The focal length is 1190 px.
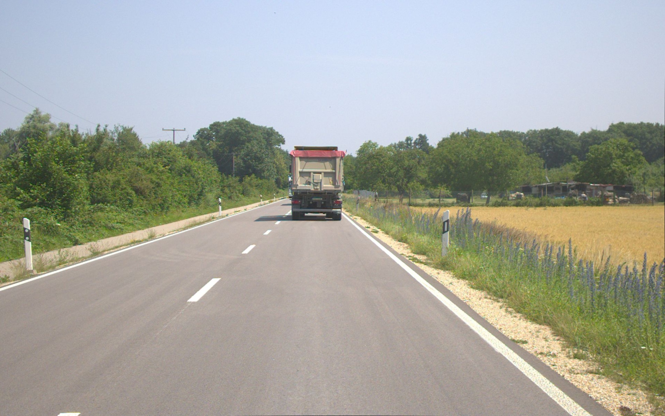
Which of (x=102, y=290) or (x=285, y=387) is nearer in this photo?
(x=285, y=387)

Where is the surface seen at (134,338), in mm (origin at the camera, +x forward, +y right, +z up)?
(12124, -2001, -1367)

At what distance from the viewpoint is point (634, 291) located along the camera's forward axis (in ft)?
43.5

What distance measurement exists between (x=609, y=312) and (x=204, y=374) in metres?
5.73

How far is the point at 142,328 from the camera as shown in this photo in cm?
1294

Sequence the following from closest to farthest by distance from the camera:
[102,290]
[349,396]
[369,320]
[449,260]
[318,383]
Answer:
1. [349,396]
2. [318,383]
3. [369,320]
4. [102,290]
5. [449,260]

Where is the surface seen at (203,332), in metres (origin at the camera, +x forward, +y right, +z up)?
(12.56, -1.34, -1.35)

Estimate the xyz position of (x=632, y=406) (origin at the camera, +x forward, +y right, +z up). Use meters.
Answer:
(8.64, 2.20, -1.47)

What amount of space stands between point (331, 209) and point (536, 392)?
47641 millimetres

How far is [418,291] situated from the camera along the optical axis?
58.4 ft

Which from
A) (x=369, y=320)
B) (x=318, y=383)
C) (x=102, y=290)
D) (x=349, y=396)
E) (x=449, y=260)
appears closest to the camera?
(x=349, y=396)

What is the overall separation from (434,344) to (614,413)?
360 centimetres

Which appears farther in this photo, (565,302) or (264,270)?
(264,270)

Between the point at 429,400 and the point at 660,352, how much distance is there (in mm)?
2894

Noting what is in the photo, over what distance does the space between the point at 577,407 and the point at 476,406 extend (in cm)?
71

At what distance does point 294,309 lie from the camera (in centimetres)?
1503

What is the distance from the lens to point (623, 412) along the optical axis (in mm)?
8384

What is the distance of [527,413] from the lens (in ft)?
27.0

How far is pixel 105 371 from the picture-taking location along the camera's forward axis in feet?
32.4

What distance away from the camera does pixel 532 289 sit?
16.2 m

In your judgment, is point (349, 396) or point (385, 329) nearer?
point (349, 396)

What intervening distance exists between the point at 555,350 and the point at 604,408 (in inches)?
131

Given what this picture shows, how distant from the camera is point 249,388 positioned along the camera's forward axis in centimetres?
910
